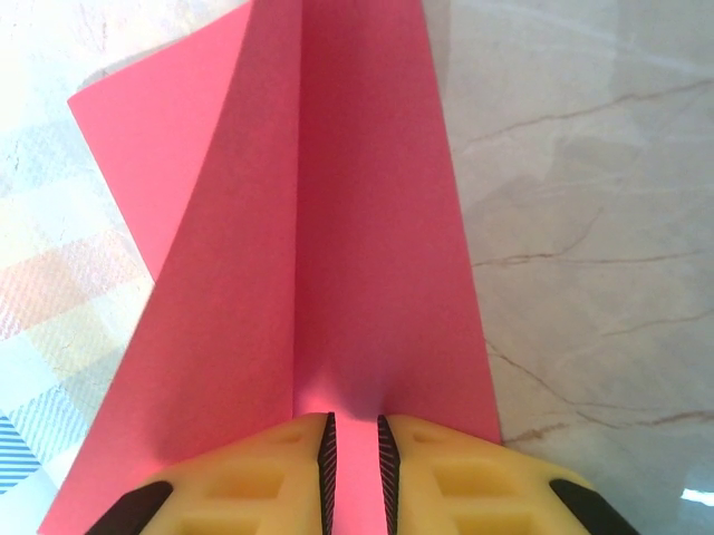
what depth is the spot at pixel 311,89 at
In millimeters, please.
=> About 63 millimeters
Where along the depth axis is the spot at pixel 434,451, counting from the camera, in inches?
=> About 2.8 inches
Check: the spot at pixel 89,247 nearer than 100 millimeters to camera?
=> No
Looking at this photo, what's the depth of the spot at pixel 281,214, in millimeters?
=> About 74 millimeters
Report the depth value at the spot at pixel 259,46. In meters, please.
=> About 0.066 meters
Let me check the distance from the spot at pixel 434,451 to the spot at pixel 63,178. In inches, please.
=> About 5.2 inches
